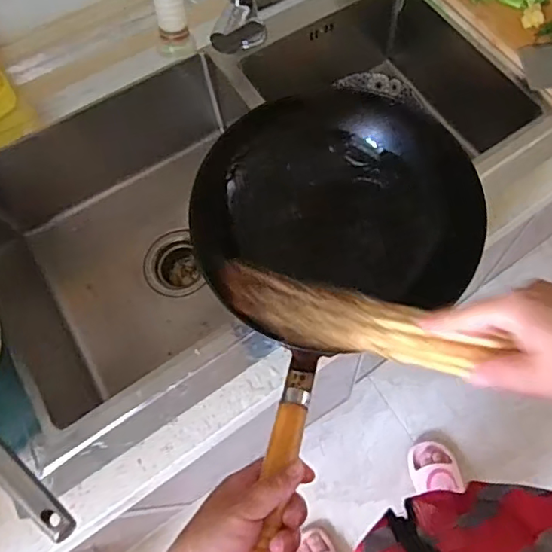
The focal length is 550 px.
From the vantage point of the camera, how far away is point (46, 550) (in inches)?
23.81

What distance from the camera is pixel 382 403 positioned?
134.3cm

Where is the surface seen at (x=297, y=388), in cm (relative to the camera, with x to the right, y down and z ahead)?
(2.3, 9.8, 52.1)

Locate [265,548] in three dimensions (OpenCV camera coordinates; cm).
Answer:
(-0.4, 20.0, 45.4)

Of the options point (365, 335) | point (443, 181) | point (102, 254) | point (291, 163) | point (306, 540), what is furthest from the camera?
point (306, 540)

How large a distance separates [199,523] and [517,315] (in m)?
0.28

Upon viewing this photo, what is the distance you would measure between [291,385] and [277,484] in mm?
89

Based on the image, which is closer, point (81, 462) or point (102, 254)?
point (81, 462)

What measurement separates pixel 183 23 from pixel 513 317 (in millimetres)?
415

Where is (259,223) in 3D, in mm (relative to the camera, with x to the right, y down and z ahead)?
(-17, -67, 664)

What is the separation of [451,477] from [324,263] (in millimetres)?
780

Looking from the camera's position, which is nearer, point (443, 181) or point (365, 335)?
point (365, 335)

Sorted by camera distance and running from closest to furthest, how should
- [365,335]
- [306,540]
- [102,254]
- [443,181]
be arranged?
1. [365,335]
2. [443,181]
3. [102,254]
4. [306,540]

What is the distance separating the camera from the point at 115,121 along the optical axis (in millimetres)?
1008

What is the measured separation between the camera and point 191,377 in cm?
63.7

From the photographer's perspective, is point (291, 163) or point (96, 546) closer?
point (291, 163)

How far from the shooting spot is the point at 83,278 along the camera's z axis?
0.90 meters

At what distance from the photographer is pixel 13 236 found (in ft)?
2.94

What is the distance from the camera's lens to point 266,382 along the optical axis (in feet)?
2.05

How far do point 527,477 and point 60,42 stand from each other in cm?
131.0

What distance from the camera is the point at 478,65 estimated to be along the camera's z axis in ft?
2.50

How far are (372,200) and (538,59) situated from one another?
1.103 ft

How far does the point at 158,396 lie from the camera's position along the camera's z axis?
63.6 centimetres
